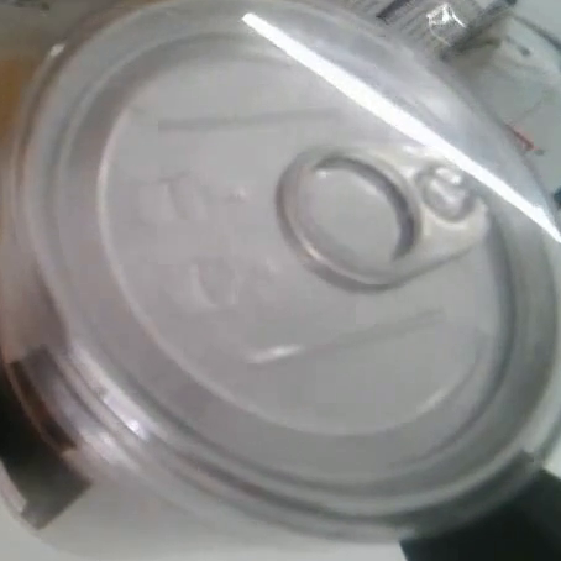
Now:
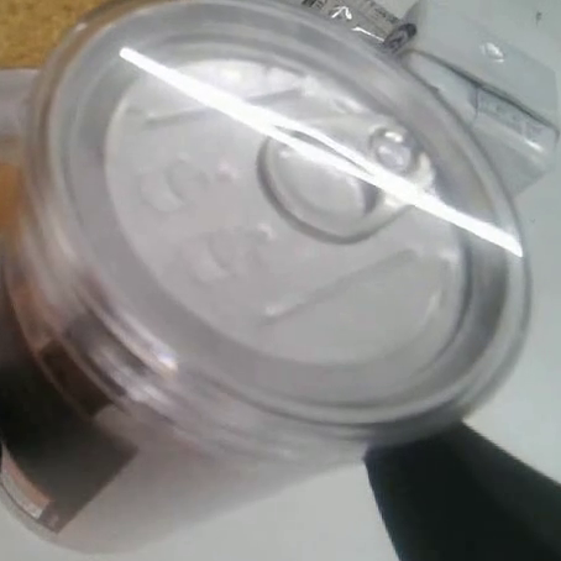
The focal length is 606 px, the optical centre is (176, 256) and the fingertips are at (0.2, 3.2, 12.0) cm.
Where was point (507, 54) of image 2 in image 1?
out of view
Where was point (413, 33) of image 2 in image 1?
[512, 2]
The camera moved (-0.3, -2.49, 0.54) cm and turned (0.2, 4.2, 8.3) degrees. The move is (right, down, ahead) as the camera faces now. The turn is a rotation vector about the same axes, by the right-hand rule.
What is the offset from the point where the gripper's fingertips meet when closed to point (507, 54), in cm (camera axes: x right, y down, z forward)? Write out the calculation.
In image 1: out of view, so can't triangulate
Depth by eye ≈ 16.9 cm
Right of the camera ≈ 9.1 cm
Down from the camera ≈ -5.5 cm
From the fingertips = (right, down, depth) - fingertips = (9.1, -5.5, 16.9) - (0.2, 3.2, 12.0) = (8.9, -8.7, 4.9) cm
Between the fingers? no
